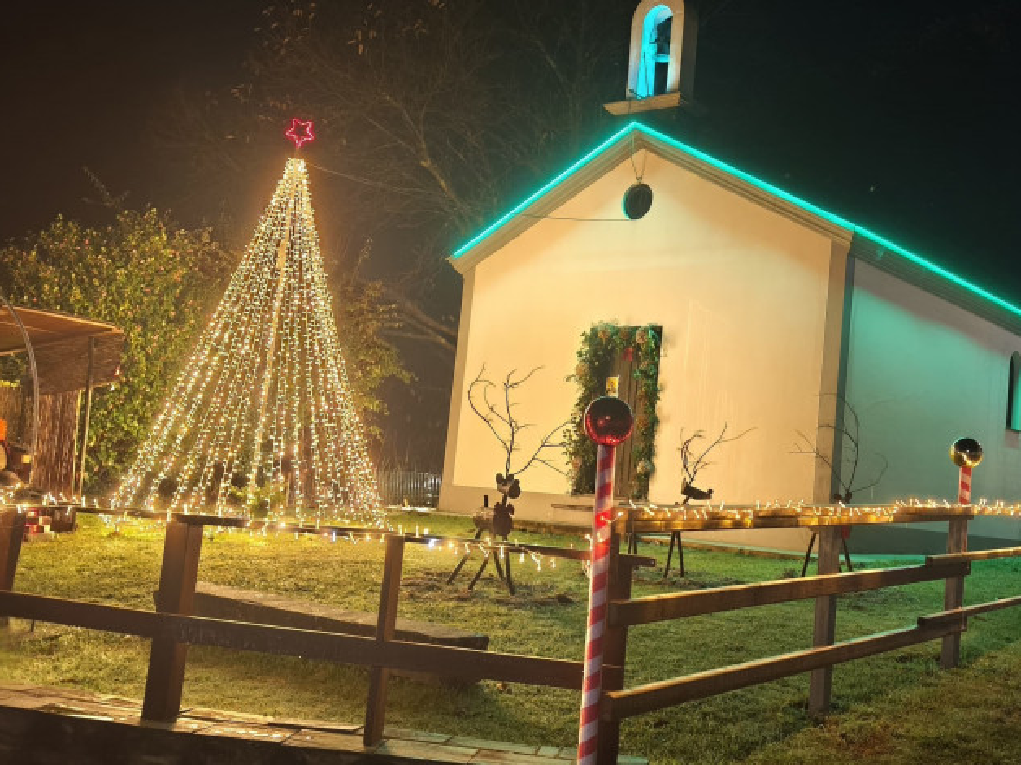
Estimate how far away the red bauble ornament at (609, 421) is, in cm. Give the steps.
Endpoints: (582, 421), (635, 421)
Real size: about 21.6 cm
Size in pixels = 635 - 582 = 53 px
Focal length: about 1080 px
Depth = focal length * real size / size in pixels = 1080 * 21.6 / 53 = 440.2 cm
